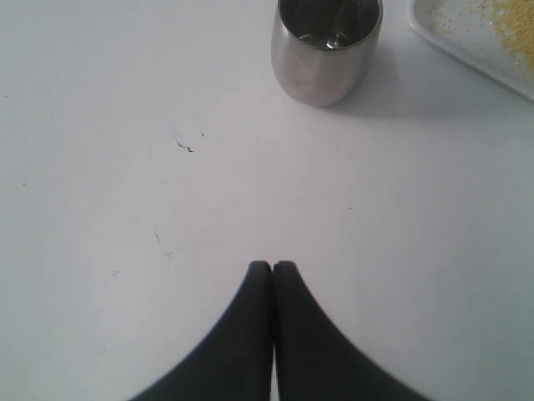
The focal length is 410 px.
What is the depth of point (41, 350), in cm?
25.8
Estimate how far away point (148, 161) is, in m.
0.310
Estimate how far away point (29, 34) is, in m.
0.356
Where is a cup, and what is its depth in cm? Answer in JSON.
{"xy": [323, 50], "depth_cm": 25.6}
